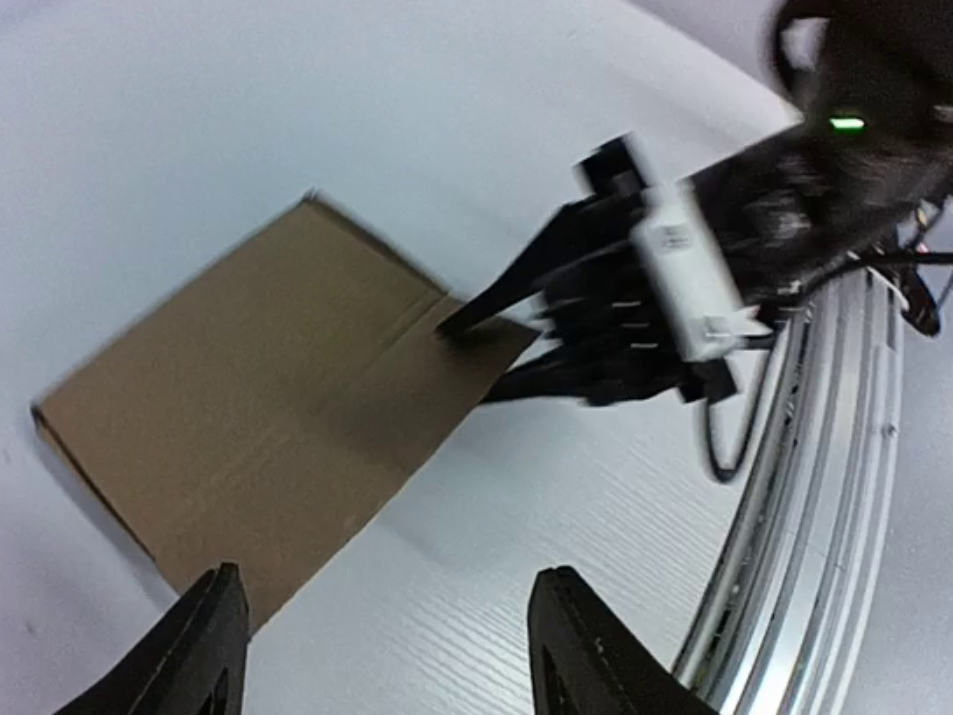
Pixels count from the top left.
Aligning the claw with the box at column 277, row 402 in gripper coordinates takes 4.9 cm to the left and 6.0 cm down.
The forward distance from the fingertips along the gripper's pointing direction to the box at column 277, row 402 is 14.4 cm.
